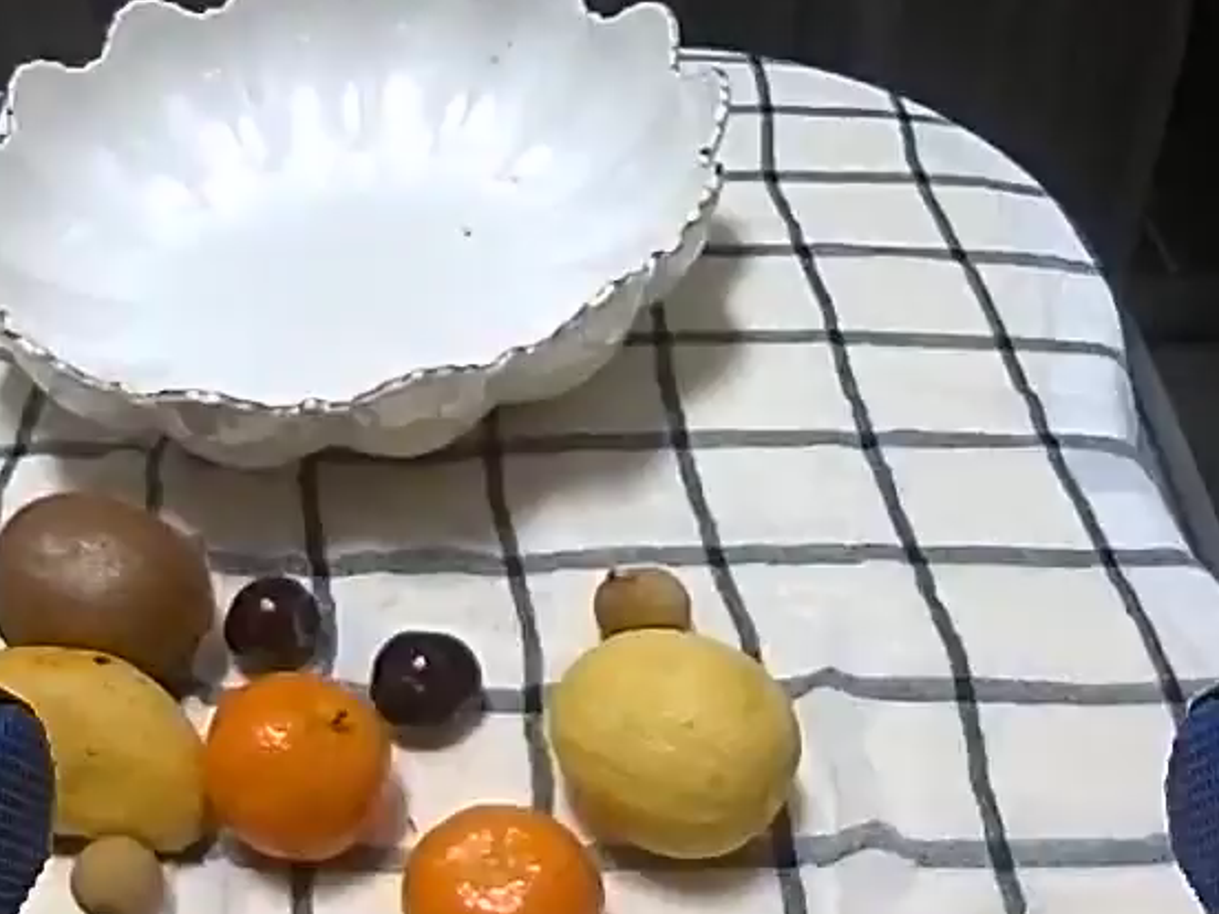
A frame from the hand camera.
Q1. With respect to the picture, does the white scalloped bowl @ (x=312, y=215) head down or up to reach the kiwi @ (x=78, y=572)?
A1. down

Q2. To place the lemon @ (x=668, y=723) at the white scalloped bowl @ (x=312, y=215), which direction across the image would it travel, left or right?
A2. left

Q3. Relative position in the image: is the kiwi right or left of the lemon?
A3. left

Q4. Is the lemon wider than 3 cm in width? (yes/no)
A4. yes

